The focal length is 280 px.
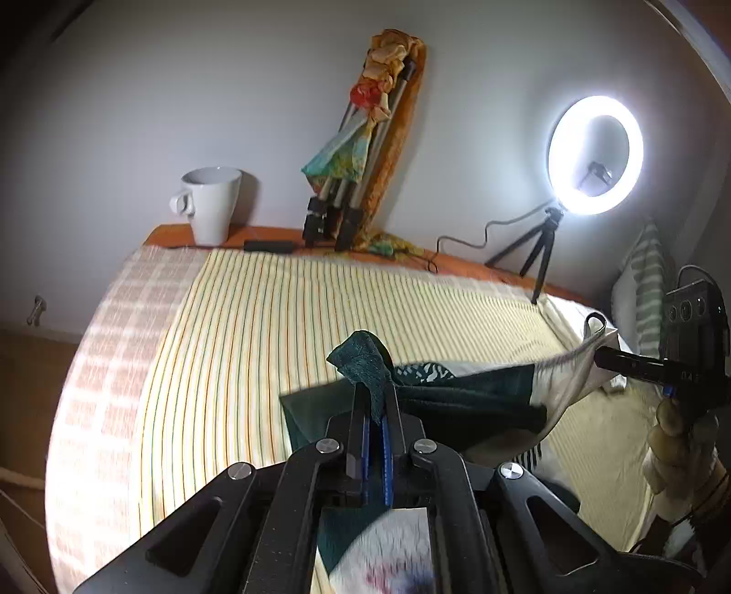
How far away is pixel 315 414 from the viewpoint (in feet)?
0.692

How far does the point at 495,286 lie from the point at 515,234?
5.46 inches

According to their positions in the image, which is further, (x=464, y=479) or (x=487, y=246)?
(x=487, y=246)

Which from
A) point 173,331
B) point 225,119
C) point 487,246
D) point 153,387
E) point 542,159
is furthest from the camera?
point 487,246

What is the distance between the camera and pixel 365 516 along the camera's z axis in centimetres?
16.7

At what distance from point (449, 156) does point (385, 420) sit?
0.438 meters

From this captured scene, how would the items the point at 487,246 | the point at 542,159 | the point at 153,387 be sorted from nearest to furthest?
the point at 153,387
the point at 542,159
the point at 487,246

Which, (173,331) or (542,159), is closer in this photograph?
(173,331)

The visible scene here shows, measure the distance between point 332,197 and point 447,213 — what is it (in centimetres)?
21.8

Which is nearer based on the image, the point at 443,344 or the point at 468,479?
the point at 468,479

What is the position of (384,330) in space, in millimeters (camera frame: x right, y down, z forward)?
(19, 16, 318)

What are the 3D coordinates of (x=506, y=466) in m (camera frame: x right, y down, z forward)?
(0.039, 0.043, 0.064)

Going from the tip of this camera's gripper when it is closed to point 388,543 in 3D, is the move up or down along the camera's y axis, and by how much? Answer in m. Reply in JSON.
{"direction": "down", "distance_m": 0.131}

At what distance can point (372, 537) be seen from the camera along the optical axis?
156 mm

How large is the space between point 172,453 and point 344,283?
0.276m

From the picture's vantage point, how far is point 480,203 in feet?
1.513

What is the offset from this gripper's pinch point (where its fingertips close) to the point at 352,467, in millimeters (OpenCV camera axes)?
(-4, 8, -60)

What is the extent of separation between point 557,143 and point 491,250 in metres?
0.276

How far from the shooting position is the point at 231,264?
31.6cm

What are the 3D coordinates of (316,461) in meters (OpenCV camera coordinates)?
(-0.014, 0.040, 0.069)

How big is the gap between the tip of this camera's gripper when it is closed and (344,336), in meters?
0.164

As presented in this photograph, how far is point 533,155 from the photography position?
386 millimetres

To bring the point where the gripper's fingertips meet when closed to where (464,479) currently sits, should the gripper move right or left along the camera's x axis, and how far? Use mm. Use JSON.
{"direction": "right", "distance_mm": 25}

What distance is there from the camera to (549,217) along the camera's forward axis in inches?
18.52

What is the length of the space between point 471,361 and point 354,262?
0.707ft

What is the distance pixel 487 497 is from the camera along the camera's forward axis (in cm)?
6.0

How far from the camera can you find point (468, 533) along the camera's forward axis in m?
0.043
